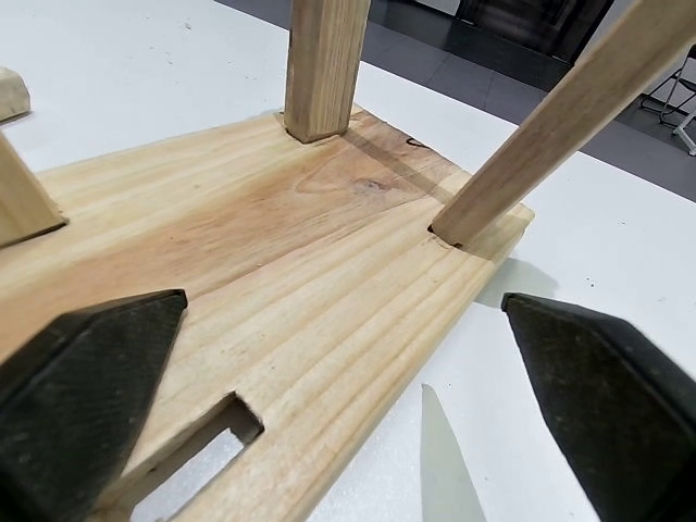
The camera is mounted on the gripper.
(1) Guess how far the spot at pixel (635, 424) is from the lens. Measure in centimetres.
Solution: 5.5 centimetres
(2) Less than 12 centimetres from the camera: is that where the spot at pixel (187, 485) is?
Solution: Yes
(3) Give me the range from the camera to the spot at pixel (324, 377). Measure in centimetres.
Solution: 9.0 centimetres
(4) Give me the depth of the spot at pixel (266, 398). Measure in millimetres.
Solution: 84 millimetres
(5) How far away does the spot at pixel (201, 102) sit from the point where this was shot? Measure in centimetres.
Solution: 22.0 centimetres
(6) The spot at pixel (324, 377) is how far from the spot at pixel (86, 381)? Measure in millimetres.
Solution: 52 millimetres
